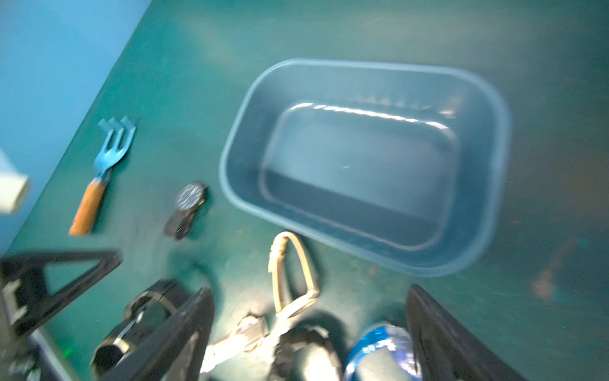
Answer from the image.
Which is at less depth: the storage box seen at x=230, y=172 or the spot at x=75, y=147? Answer in JSON.
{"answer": "storage box seen at x=230, y=172"}
Which is at less depth: the spot at x=127, y=72 or the spot at x=321, y=293? Answer in JSON.
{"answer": "spot at x=321, y=293"}
Which is at less depth: the spot at x=510, y=199 or the spot at x=81, y=238? Answer in JSON.
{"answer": "spot at x=510, y=199"}
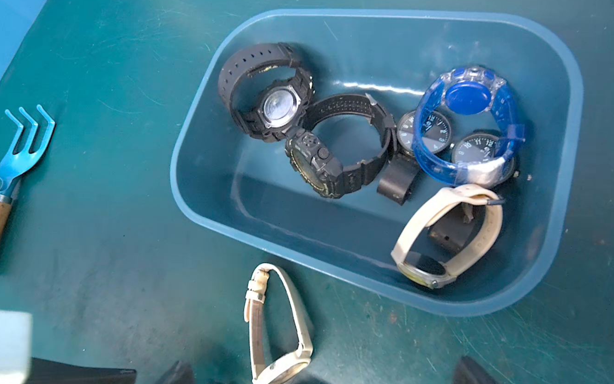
Which is at less depth: the blue-grey storage box seen at x=198, y=133 or the spot at x=534, y=201? Answer in JSON.
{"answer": "spot at x=534, y=201"}
Which is at less depth: the spot at x=225, y=251 or the spot at x=170, y=119? Answer in JSON.
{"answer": "spot at x=225, y=251"}
Which is at less depth: the spot at x=273, y=164 or the spot at x=548, y=264? Answer in JSON.
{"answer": "spot at x=548, y=264"}
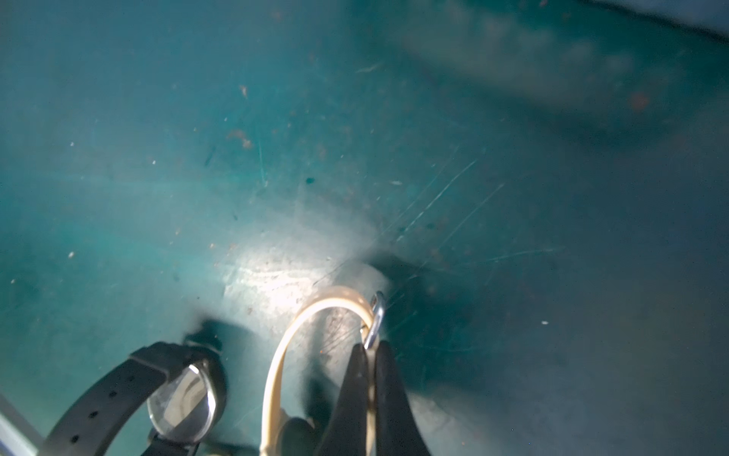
Which is at less depth: the spot at x=278, y=338 or the thin metal buckle seen at x=377, y=317? Answer in JSON.
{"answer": "thin metal buckle seen at x=377, y=317"}
Which is at less depth: the spot at x=366, y=52 or the spot at x=73, y=335? Answer in JSON.
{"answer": "spot at x=366, y=52"}
